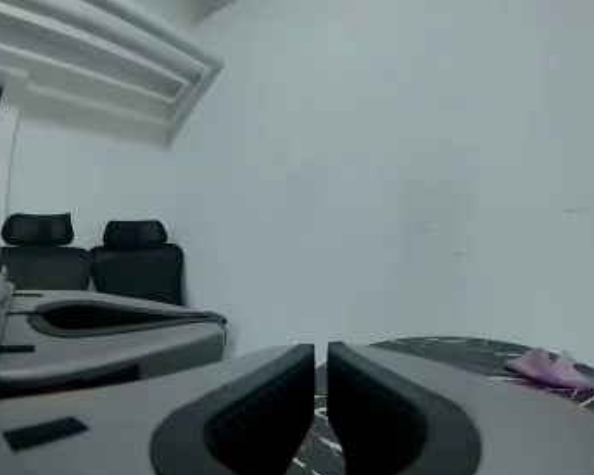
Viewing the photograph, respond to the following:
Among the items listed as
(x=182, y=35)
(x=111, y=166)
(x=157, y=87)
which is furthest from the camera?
(x=157, y=87)

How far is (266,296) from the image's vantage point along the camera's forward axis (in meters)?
1.191

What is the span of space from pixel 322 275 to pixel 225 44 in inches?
56.48

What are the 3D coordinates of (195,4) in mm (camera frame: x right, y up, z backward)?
(-819, 1758, -1513)

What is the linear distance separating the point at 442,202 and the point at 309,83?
0.750 m

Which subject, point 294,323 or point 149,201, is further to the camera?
point 149,201

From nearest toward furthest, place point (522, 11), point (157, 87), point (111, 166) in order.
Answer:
1. point (522, 11)
2. point (111, 166)
3. point (157, 87)

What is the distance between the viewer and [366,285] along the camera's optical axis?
93.8 cm

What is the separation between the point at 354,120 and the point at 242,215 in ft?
2.223

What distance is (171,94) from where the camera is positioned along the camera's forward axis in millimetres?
1566

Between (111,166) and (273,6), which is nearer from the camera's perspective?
(273,6)

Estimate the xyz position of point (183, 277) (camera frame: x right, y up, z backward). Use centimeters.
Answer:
(-68.4, -24.4, -152.9)

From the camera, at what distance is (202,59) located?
4.115ft

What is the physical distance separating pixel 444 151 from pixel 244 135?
3.021 ft

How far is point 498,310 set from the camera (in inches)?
27.32

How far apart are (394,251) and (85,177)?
1.573 metres

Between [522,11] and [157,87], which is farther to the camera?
[157,87]

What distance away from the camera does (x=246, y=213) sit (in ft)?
4.076

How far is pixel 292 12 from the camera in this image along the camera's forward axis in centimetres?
105.6

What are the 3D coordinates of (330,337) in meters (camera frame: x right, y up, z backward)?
(0.132, -0.407, -1.022)

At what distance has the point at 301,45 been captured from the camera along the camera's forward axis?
103.9 centimetres

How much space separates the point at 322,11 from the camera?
3.189 feet
